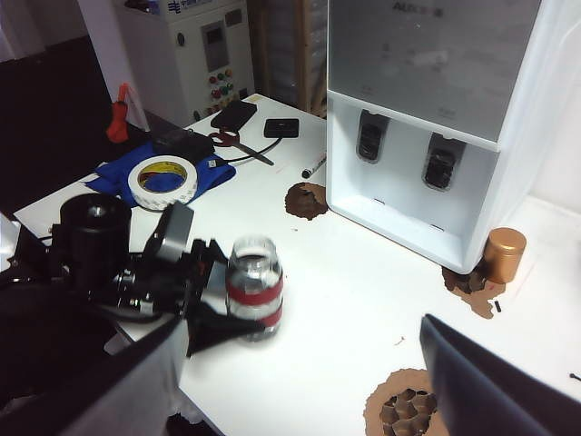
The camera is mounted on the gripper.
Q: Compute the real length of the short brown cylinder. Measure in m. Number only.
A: 0.076
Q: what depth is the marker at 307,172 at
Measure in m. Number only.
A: 0.777
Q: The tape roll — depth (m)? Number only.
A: 0.683
